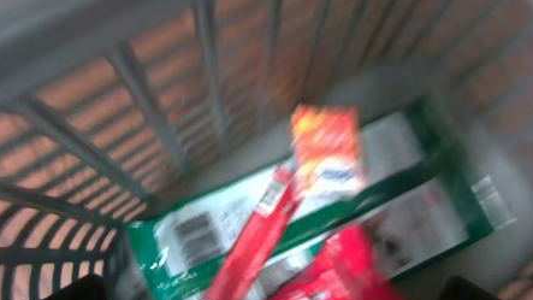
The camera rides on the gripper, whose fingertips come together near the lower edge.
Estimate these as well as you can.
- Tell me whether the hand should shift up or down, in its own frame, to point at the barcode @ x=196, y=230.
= down
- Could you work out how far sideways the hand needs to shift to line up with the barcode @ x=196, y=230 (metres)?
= left: 0.061
